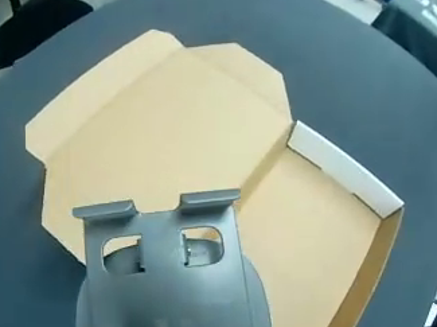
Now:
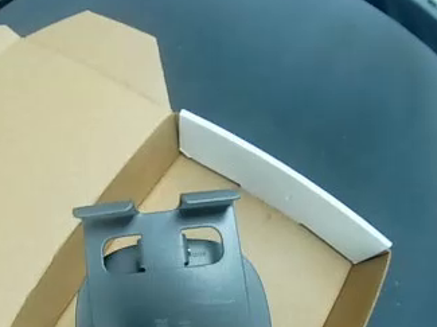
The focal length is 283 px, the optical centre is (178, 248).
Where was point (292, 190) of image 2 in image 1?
[351, 171]
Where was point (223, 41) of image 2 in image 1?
[299, 74]
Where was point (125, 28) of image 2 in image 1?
[258, 63]
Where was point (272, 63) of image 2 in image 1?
[330, 95]
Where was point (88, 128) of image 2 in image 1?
[251, 121]
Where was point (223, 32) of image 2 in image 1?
[298, 68]
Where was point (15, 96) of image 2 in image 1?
[197, 90]
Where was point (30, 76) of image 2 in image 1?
[204, 79]
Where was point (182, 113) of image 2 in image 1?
[297, 123]
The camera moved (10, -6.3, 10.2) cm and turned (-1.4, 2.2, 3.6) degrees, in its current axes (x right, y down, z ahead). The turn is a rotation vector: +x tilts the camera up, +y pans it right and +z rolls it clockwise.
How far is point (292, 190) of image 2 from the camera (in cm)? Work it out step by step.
Same point in image 1: (351, 171)
Lens distortion: too large to triangulate
Depth ≈ 14.9 cm
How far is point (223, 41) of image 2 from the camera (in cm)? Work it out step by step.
Same point in image 1: (299, 74)
Lens distortion: too large to triangulate
Depth ≈ 21.8 cm
